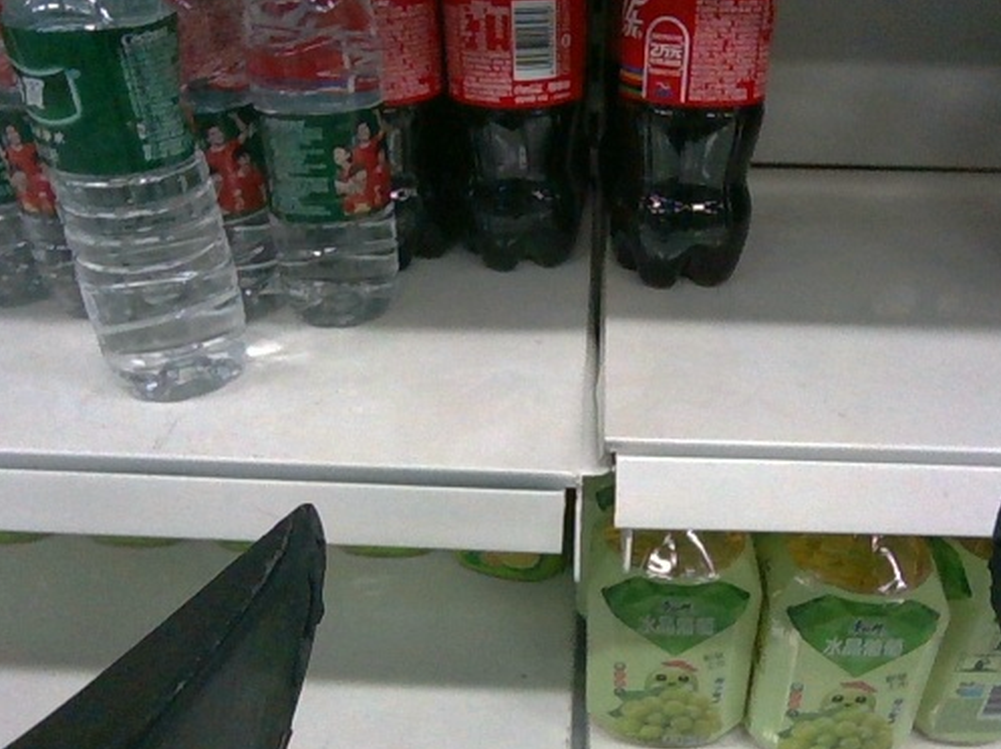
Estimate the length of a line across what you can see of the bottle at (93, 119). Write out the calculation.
Actual span ~ 5.2 cm
Opposite edges: (37, 133), (178, 100)
Span in the image = sqrt((178 - 37)**2 + (133 - 100)**2) = 145 px
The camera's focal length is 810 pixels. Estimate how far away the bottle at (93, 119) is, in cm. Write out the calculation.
Distance from the camera = focal length * actual span / span in the image = 810 * 5.2 / 145 = 29.0 cm
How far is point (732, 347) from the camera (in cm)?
40.5
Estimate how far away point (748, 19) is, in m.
0.39
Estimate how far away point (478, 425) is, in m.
0.36
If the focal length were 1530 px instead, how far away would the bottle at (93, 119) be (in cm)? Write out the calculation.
Distance from the camera = focal length * actual span / span in the image = 1530 * 5.2 / 145 = 54.9 cm
